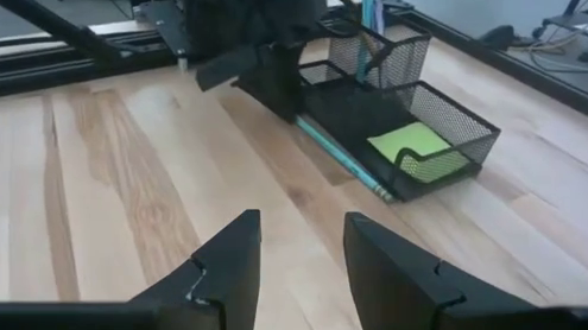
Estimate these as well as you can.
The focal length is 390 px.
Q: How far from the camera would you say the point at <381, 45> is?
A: About 39.2 cm.
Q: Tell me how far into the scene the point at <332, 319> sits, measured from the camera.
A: About 26.1 cm.
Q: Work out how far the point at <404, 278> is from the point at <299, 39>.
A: About 34.4 cm.
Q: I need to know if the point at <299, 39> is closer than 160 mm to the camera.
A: No.
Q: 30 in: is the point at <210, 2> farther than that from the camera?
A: No.
